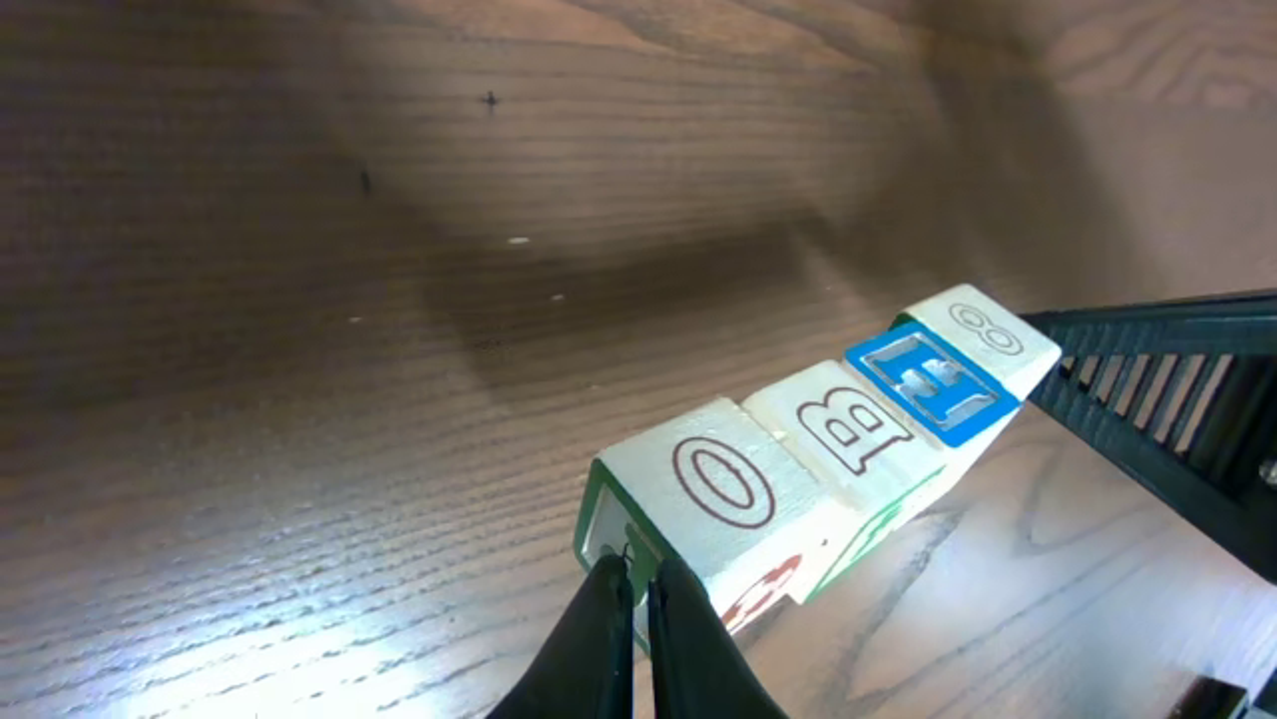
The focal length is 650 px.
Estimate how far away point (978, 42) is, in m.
0.290
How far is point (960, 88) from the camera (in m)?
0.282
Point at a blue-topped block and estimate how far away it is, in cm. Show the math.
Location: (928, 378)
Edge pixels: (881, 336), (988, 426)
Apparent size = √((988 − 881)² + (426 − 336)²) = 140 px
Physical size ≈ 2.7 cm
Distance from the camera = focal length × physical size / apparent size = 650 × 2.7 / 140 = 12.5 cm
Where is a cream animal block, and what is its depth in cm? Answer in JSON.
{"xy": [703, 496], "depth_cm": 9.9}
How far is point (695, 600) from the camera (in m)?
0.077
